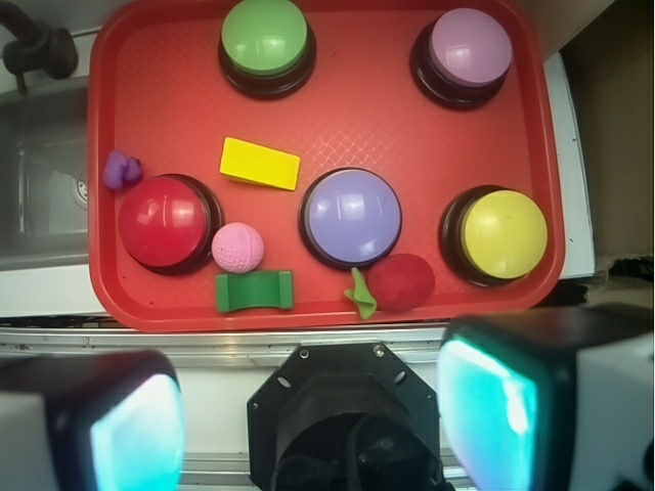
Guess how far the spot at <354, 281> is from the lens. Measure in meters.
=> 0.284 m
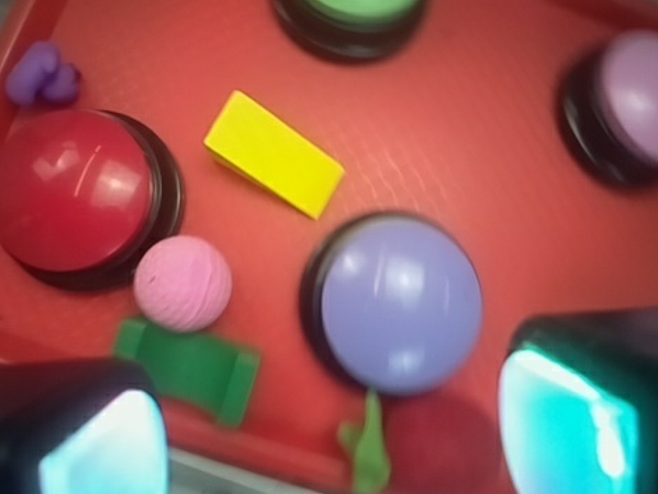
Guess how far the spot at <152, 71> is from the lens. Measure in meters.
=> 0.230 m
